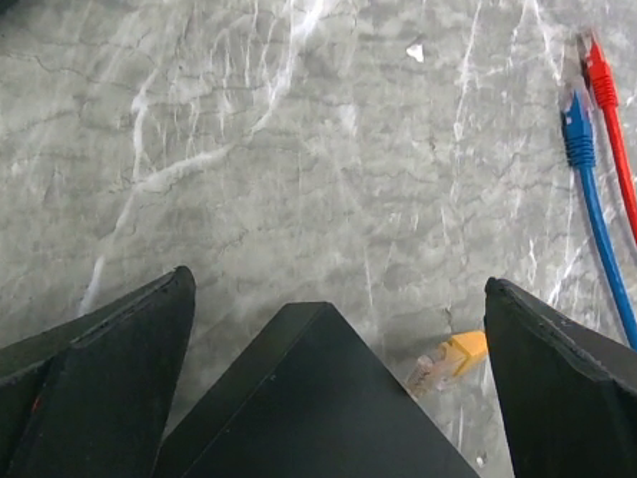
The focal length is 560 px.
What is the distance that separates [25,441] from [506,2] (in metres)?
0.252

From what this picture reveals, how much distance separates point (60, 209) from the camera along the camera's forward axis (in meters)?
0.145

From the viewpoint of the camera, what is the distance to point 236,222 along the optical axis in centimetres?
16.9

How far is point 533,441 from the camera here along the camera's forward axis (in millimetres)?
106

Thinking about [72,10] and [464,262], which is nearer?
[72,10]

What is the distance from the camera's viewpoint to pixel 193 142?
0.165 meters

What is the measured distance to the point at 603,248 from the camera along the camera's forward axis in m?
0.259

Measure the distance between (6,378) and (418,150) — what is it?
0.162 m

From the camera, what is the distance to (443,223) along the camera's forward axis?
0.212 metres

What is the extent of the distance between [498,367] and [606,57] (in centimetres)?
23.4

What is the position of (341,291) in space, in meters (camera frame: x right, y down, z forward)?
(0.008, 0.017, 0.185)

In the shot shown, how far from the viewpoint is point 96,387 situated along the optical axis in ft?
0.328

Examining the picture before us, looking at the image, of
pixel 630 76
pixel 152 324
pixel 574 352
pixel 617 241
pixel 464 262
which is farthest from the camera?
pixel 630 76

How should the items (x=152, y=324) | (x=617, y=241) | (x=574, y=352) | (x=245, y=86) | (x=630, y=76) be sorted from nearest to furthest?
(x=574, y=352)
(x=152, y=324)
(x=245, y=86)
(x=617, y=241)
(x=630, y=76)

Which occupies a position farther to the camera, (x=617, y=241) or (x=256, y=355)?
(x=617, y=241)

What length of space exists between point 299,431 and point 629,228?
220mm

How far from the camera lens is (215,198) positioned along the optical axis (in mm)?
166

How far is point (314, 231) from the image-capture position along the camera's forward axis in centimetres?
18.3

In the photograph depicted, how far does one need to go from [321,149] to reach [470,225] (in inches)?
2.84

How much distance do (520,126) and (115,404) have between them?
8.03 inches

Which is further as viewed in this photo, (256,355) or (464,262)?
(464,262)

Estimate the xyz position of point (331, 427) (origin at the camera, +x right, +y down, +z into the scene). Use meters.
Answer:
(0.004, 0.050, 0.151)

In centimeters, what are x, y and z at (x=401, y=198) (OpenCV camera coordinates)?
(3.0, -1.5, 20.3)
